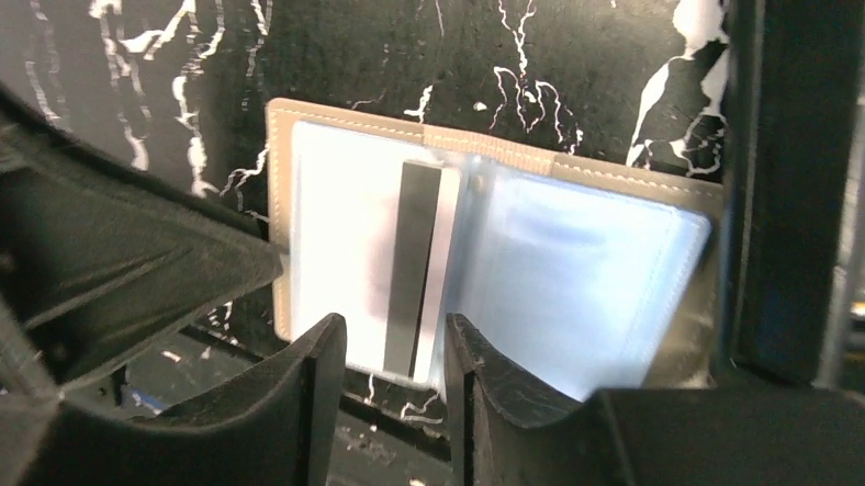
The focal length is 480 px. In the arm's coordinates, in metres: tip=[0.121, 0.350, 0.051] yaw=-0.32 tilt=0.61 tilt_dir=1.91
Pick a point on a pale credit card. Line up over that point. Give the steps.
Pale credit card: at (373, 247)
Spot straight below the gripper: (421, 291)
Error right in the picture ≈ -0.018 m
Error up in the picture ≈ 0.015 m
Picture right, in the arm's axes = (cos(yaw), sin(yaw)) = (cos(-0.32), sin(-0.32)) = (0.949, -0.315)
Picture up, in the arm's axes = (-sin(yaw), cos(yaw)) = (0.315, 0.949)
Move = error right · picture right + error up · picture up = -0.018 · (0.949, -0.315) + 0.015 · (0.315, 0.949) = (-0.012, 0.020) m
Goal = tip + move = (0.121, 0.350) + (-0.012, 0.020) = (0.109, 0.370) m
Distance to move = √((-0.012)² + 0.020²) = 0.023 m
Lined up before moving (within 0.02 m)? 0.023 ≥ 0.02, so no
